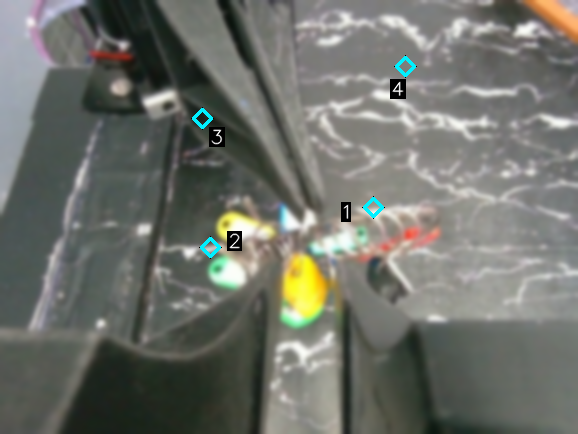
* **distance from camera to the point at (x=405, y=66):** 378 millimeters
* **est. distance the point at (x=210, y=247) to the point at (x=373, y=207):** 131 millimeters
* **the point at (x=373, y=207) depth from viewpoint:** 312 millimeters
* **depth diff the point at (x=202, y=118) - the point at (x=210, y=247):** -114 millimeters
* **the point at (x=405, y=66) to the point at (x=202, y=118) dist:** 265 millimeters
